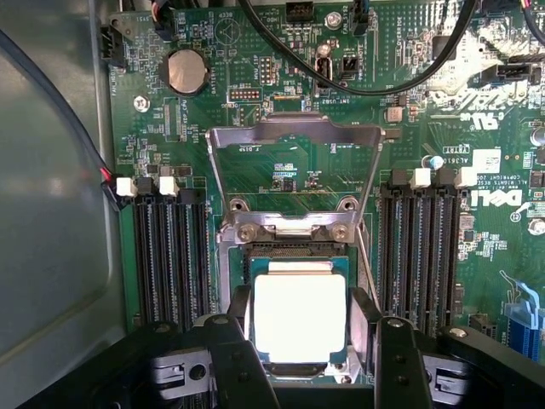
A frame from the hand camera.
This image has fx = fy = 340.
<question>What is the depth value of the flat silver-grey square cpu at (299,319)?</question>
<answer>13.2 cm.</answer>
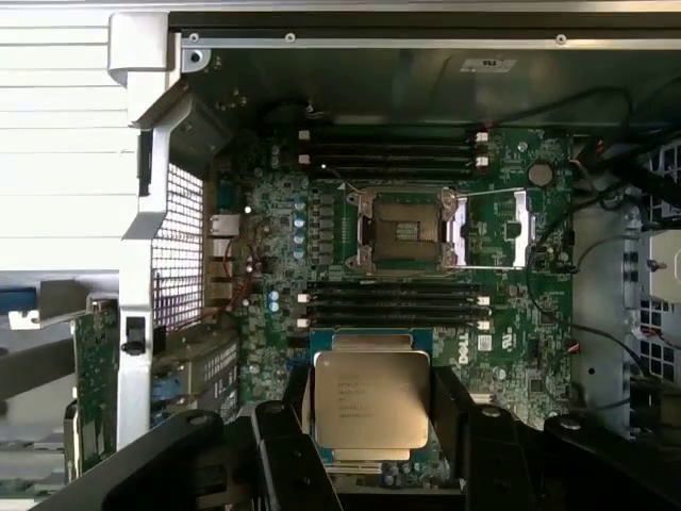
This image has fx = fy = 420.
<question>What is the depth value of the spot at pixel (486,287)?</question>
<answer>36.2 cm.</answer>
